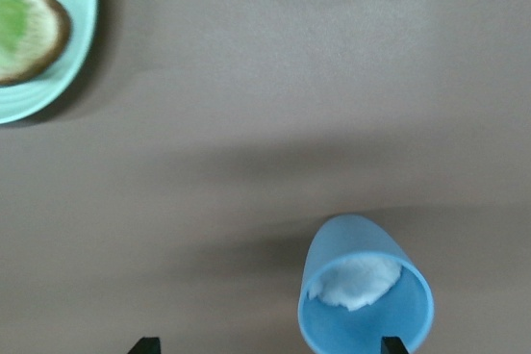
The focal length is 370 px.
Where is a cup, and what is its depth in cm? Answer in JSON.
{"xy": [348, 243], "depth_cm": 24.0}
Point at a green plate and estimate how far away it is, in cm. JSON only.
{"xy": [11, 103], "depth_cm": 27.4}
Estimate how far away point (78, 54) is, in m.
0.258
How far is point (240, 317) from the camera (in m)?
0.340
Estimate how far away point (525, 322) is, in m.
0.337
